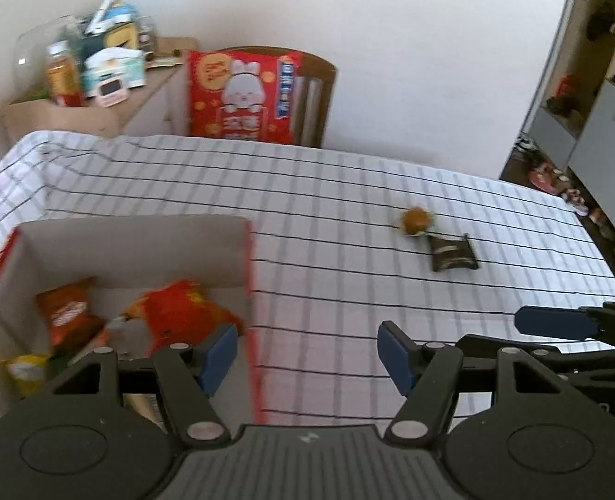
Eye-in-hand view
Query: How far back from the lens is the surface at [502, 285] (cm)?
Result: 44.2 centimeters.
Query: Find the depth of the surface at [187, 119]. Report lengths in cm.
Result: 99.8 centimeters.
Query: Which lies at the greater depth: the surface at [370, 105] or the surface at [314, 355]?
Result: The surface at [370, 105].
Query: Judging from the image, how far is the surface at [187, 119] from the surface at [212, 456] (cm)?
Result: 110.5 centimeters.
Query: How far back from the lens is the surface at [145, 226] (cm)?
Result: 31.8 centimeters.
Query: how far away is the surface at [212, 456] from the camera in this shot
Report lengths in cm.
Result: 5.3 centimeters.
